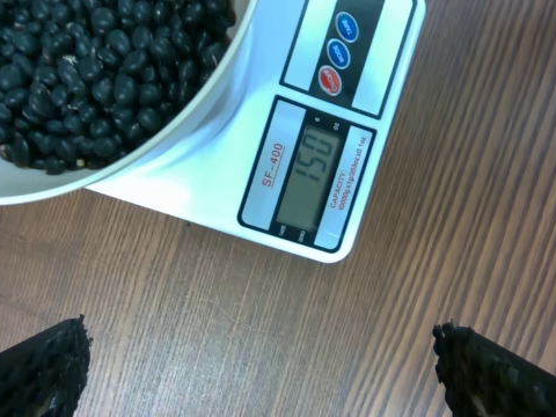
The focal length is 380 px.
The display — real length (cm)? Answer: Approx. 5.0cm
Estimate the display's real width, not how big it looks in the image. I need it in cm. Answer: Approx. 2.1cm
